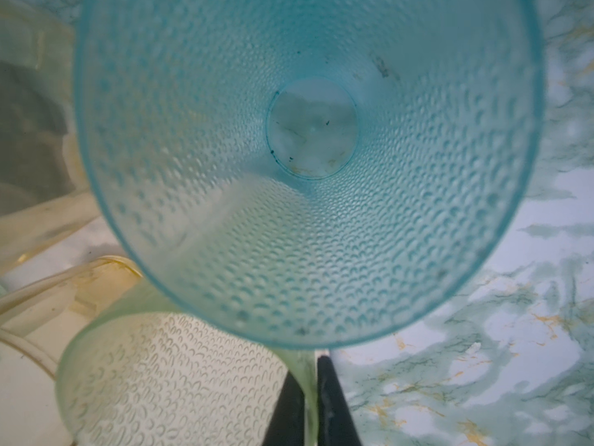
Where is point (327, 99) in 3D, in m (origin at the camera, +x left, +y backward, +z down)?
(-0.017, -0.149, -0.063)

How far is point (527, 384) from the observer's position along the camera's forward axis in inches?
7.79

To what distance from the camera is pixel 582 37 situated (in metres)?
0.132

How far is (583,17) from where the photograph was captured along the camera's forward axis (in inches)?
5.08

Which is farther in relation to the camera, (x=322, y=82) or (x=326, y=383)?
(x=322, y=82)

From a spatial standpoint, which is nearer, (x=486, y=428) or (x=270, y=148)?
(x=270, y=148)

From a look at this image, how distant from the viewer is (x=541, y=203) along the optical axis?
15.8 centimetres

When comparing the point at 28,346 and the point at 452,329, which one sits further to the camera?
the point at 452,329

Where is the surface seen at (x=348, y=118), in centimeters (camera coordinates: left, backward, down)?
(-2.9, -15.1, -5.4)

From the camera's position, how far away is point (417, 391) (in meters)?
0.206

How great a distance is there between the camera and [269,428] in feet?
0.213

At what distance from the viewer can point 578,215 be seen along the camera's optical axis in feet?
0.521

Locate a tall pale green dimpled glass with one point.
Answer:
[169, 381]

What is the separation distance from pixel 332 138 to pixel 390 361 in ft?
0.496

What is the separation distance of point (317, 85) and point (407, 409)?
0.735ft

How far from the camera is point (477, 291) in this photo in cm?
17.8

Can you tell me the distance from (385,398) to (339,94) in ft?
0.666

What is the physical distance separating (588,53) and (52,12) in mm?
278
